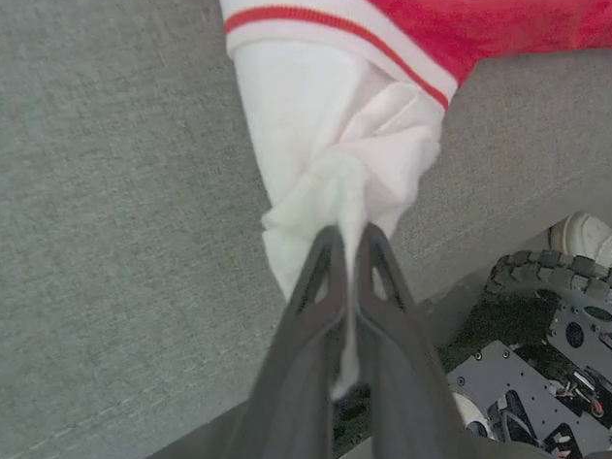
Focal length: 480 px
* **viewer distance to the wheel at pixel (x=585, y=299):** 45 cm
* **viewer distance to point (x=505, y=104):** 20 cm
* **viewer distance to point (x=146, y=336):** 16 cm
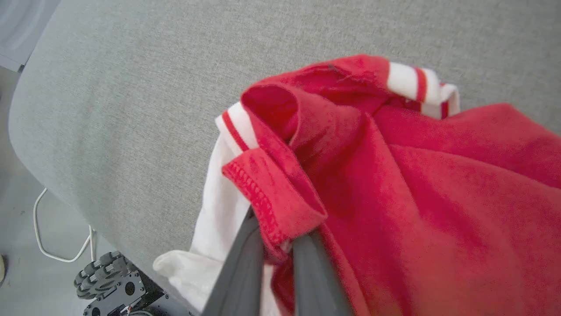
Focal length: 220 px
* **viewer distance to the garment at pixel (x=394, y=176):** 11 cm
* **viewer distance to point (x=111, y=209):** 20 cm
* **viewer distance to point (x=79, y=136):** 22 cm
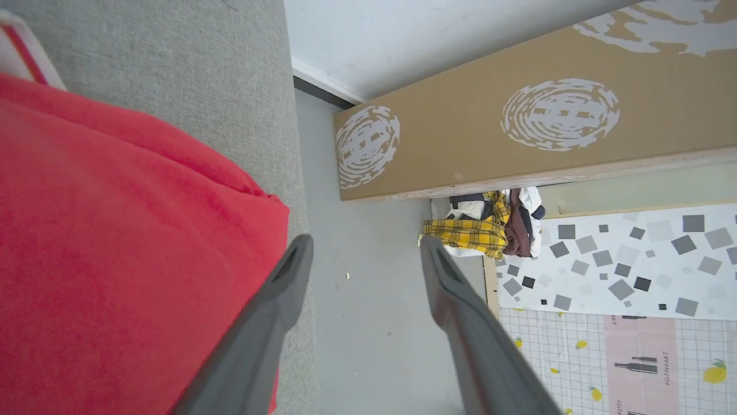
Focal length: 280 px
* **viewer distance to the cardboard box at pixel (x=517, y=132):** 54 cm
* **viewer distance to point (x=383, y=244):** 91 cm
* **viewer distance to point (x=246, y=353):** 7 cm
